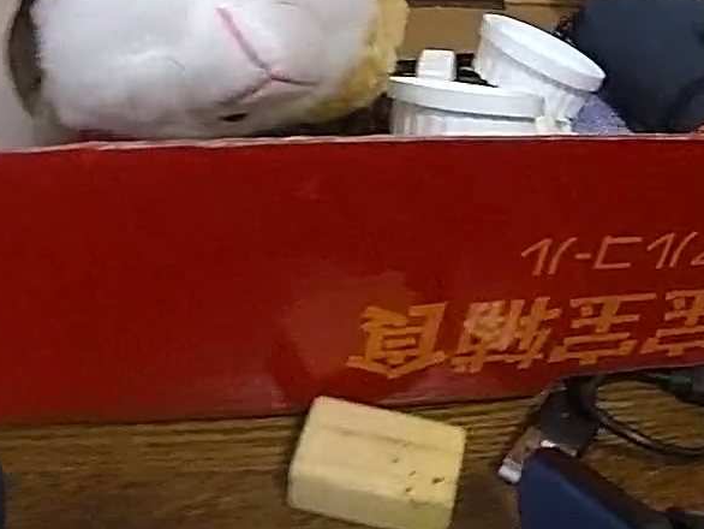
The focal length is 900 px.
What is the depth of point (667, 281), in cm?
17.0
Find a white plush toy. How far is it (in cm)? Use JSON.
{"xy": [174, 28], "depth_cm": 16.9}
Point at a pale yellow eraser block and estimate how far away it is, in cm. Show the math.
Pixel: (368, 467)
Edge pixels: (297, 450), (457, 483)
Span in the image = sqrt((457 - 297)^2 + (483 - 450)^2) = 163 px
Physical span ≈ 3.1 cm
Distance = focal length * physical span / span in the image = 900 * 3.1 / 163 = 17.1 cm
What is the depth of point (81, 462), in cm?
17.9
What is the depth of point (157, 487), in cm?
17.4
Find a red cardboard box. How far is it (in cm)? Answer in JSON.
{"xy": [75, 283], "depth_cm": 15.8}
